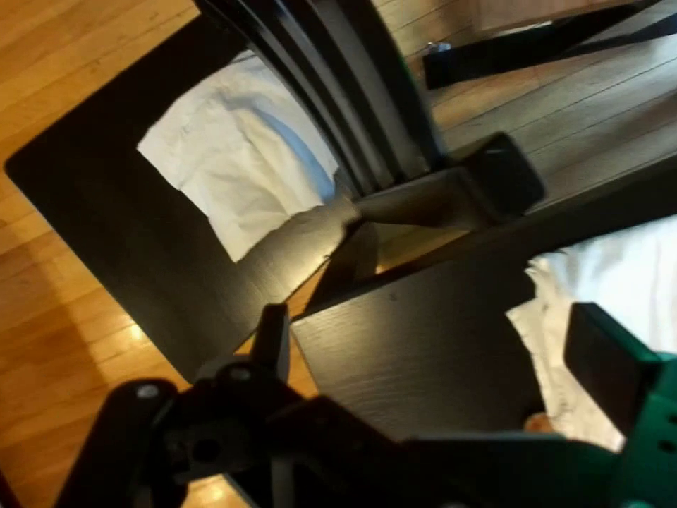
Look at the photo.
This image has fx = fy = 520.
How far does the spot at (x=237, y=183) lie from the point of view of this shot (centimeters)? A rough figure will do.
Looks like 78 centimeters.
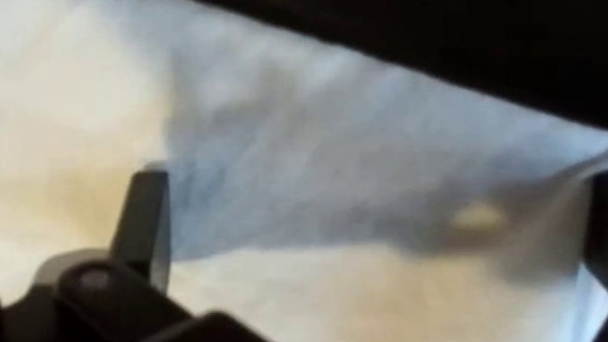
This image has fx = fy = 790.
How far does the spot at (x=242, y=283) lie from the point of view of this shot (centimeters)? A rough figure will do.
Looks like 17 centimeters.
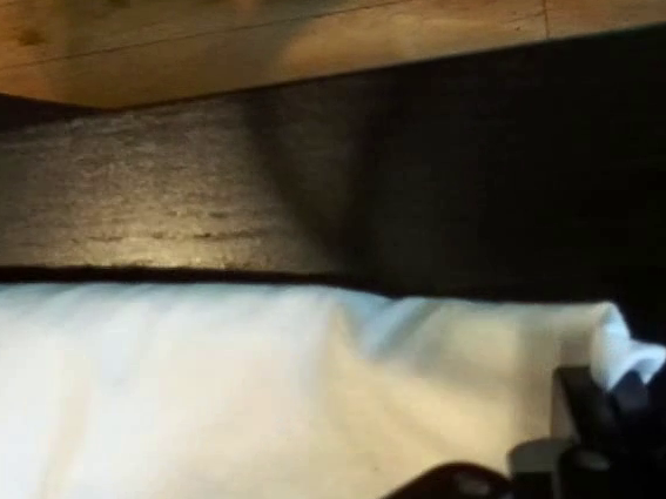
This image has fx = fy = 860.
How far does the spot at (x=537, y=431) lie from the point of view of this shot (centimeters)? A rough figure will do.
Looks like 18 centimeters.
